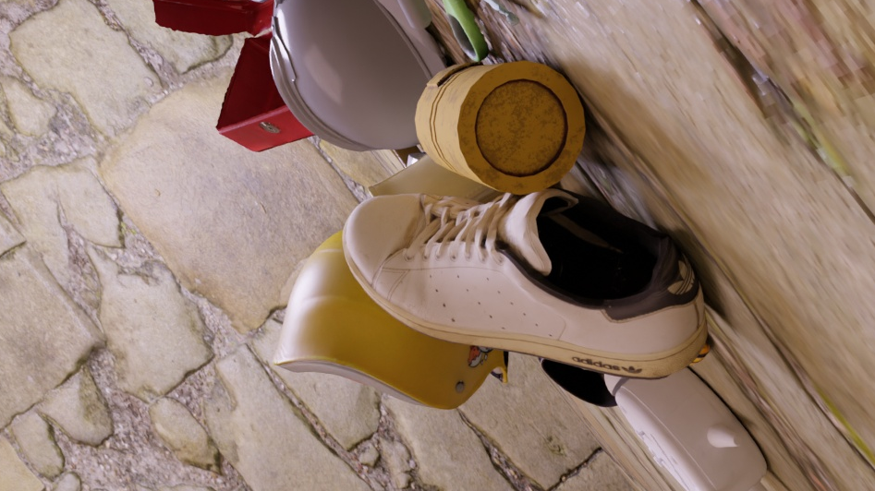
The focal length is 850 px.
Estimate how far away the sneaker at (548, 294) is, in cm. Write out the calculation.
Edges: (343, 232), (704, 308)
Real size across the view ≈ 21.9 cm
Size in the image = √((704 - 343)² + (308 - 232)²) = 369 px
Depth = focal length × real size / size in the image = 850 × 21.9 / 369 = 50.4 cm
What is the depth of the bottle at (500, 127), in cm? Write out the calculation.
Edges: (414, 125), (585, 125)
Real size across the view ≈ 10.3 cm
Size in the image = 585 - 414 = 171 px
Depth = focal length × real size / size in the image = 850 × 10.3 / 171 = 51.2 cm
